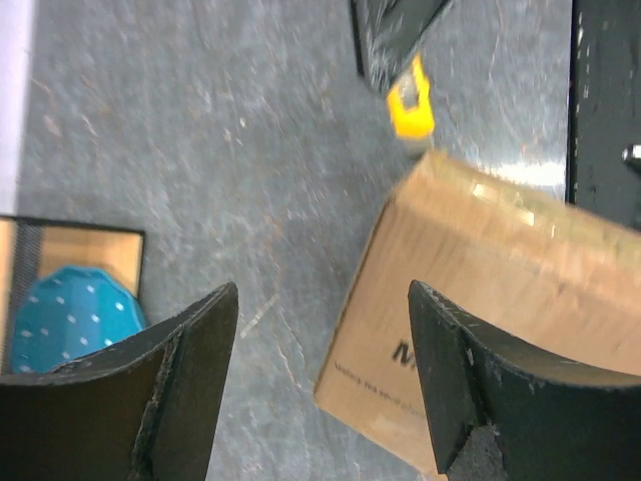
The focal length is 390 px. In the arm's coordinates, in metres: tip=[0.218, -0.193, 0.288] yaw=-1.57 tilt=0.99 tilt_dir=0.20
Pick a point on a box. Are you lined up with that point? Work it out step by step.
Box: at (533, 265)
Spot straight below the gripper: (401, 280)
Error right in the image: about 0.085 m
Error up in the image: about 0.011 m
Image right, in the arm's axes = (cos(yaw), sin(yaw)) = (cos(-1.57), sin(-1.57)) = (0.001, -1.000)
Image up, in the arm's axes = (-sin(yaw), cos(yaw)) = (1.000, 0.001)
Move = error right * image right + error up * image up = 0.085 * (0.001, -1.000) + 0.011 * (1.000, 0.001) = (0.011, -0.085) m
Goal = tip + move = (0.218, -0.193) + (0.011, -0.085) = (0.229, -0.278) m
Distance to move = sqrt(0.011^2 + (-0.085)^2) = 0.086 m
Lined up (within 0.02 m)? 0.086 >= 0.02, so no
